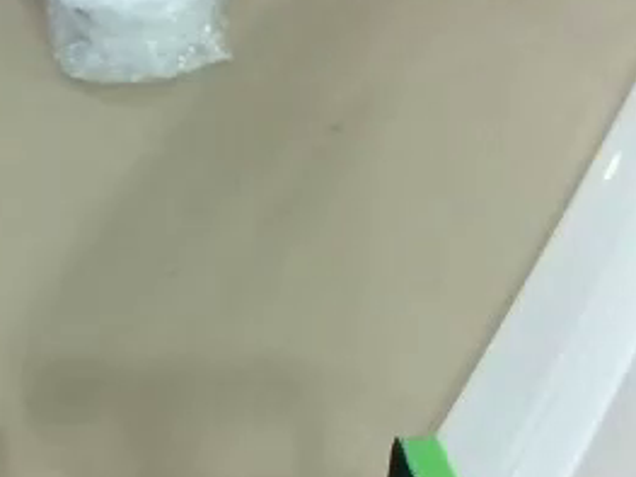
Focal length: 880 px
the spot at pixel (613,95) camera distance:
13.2 inches
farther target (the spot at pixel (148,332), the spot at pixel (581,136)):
The spot at pixel (581,136)
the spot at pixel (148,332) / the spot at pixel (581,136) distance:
7.0 inches
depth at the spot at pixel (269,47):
11.3 inches
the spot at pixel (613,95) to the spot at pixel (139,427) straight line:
8.6 inches
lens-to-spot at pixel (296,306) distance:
11.0 inches
